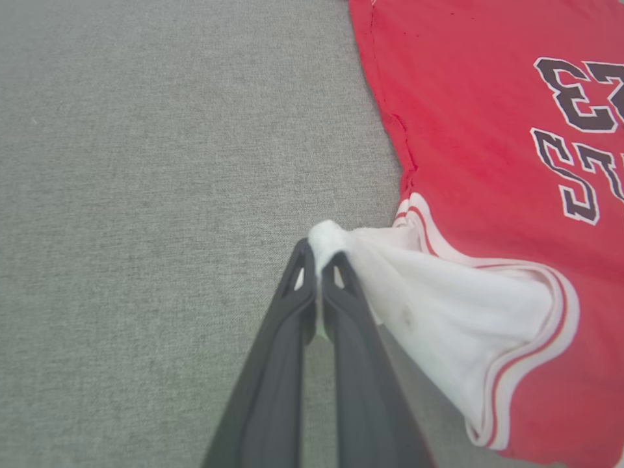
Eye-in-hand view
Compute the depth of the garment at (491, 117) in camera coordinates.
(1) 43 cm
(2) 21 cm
2
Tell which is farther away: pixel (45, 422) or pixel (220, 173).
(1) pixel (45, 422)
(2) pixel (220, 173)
2
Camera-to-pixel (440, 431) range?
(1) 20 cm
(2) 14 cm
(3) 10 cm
2
